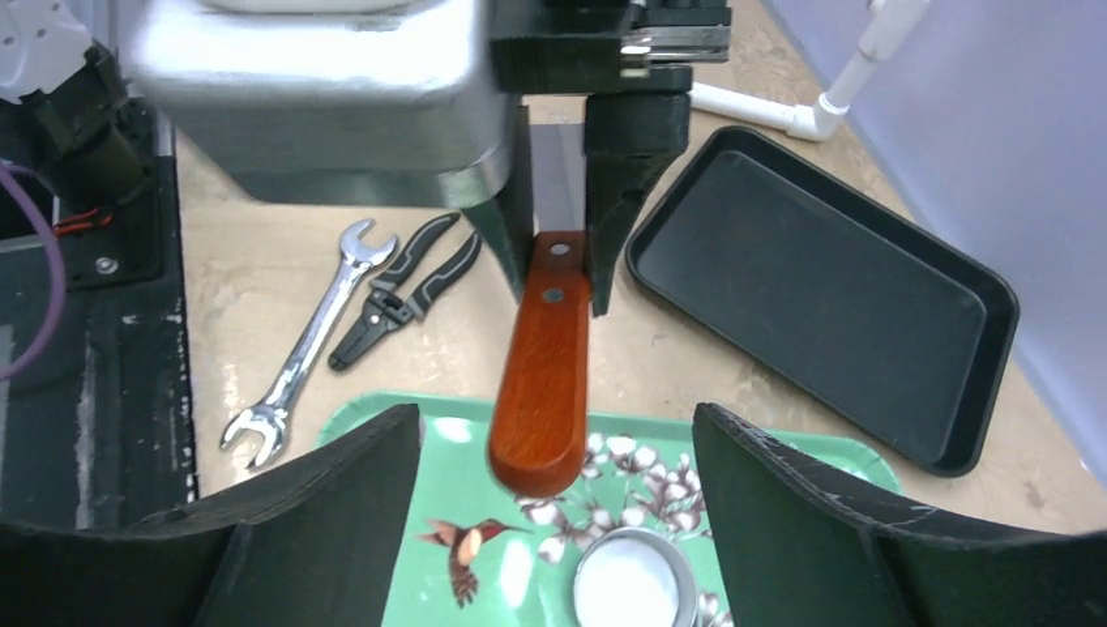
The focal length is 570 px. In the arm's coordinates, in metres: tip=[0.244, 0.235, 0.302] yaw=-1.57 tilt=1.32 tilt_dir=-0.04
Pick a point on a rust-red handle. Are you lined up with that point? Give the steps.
Rust-red handle: at (539, 417)
Where the gripper would land if lowered straight down: (556, 421)
Offset right in the picture ≈ -0.004 m
Offset up in the picture ≈ 0.002 m
Picture right, in the arm's axes = (cos(yaw), sin(yaw)) = (cos(-1.57), sin(-1.57)) = (0.001, -1.000)
Picture up, in the arm's axes = (-sin(yaw), cos(yaw)) = (1.000, 0.001)
Move = offset right * picture right + offset up * picture up = -0.004 * (0.001, -1.000) + 0.002 * (1.000, 0.001) = (0.002, 0.004) m
Target = tip + move = (0.244, 0.235) + (0.002, 0.004) = (0.246, 0.239) m
Length of the move = sqrt(0.002^2 + 0.004^2) = 0.004 m
Lined up (within 0.02 m)? 0.004 < 0.02, so yes
